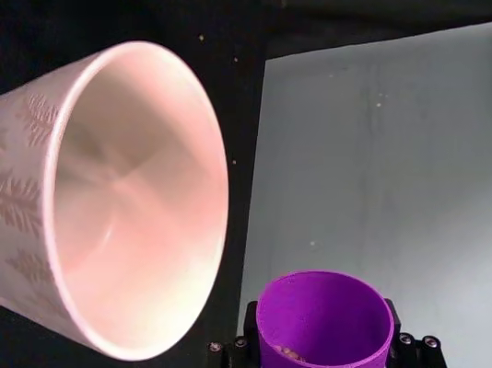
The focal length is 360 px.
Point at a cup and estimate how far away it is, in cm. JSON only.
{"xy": [113, 166], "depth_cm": 21.6}
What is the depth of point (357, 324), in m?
0.157
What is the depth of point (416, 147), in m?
0.792
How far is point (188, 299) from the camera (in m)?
0.189
